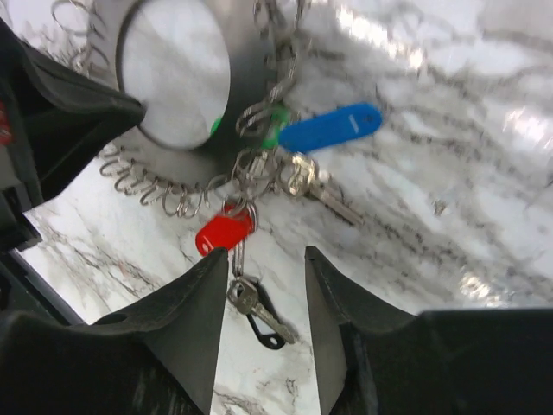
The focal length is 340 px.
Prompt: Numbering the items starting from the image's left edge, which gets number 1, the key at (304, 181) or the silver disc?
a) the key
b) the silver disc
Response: b)

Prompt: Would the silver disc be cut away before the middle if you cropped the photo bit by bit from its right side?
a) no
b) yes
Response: a)

